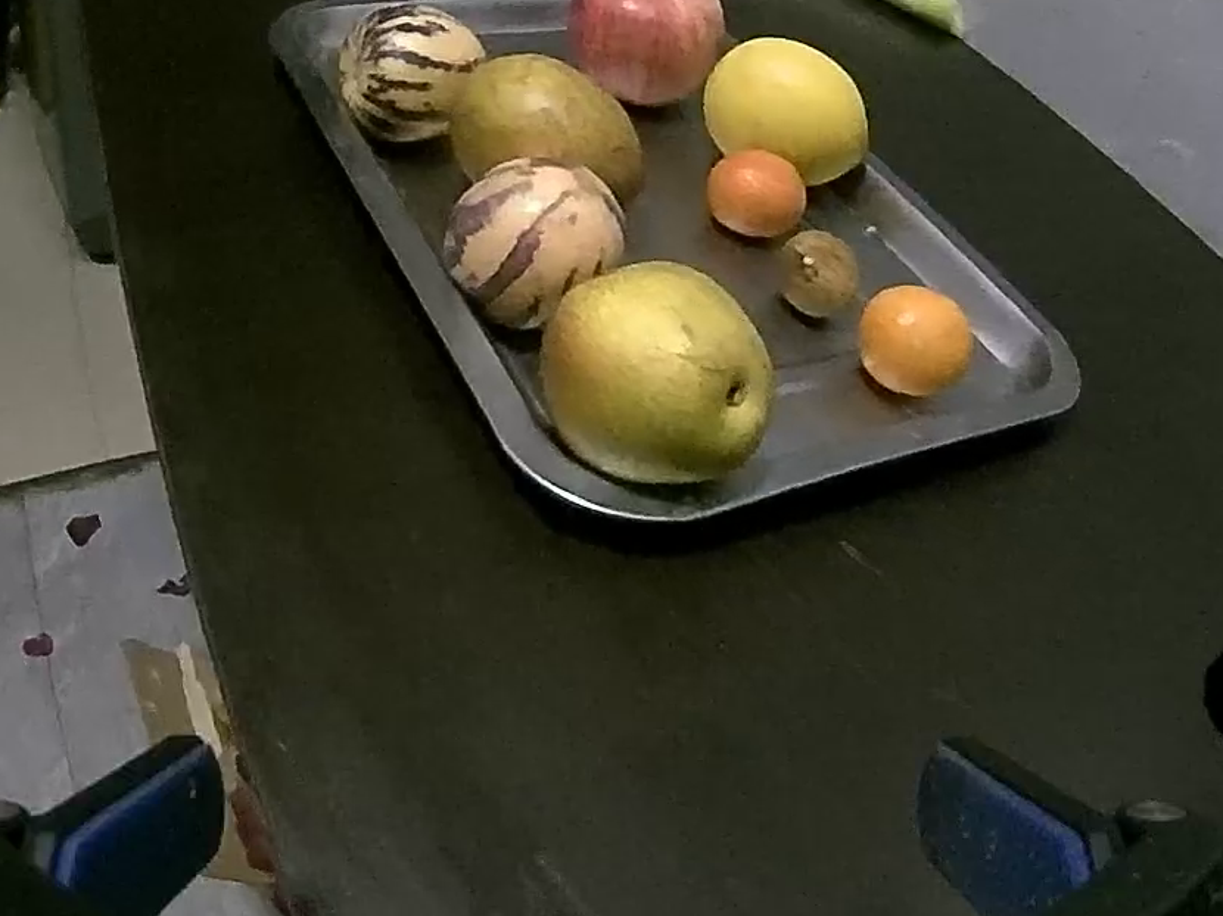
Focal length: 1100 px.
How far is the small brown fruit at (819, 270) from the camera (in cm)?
35.1
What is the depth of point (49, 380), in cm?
125.5
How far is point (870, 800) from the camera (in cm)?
23.2
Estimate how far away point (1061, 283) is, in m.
0.410
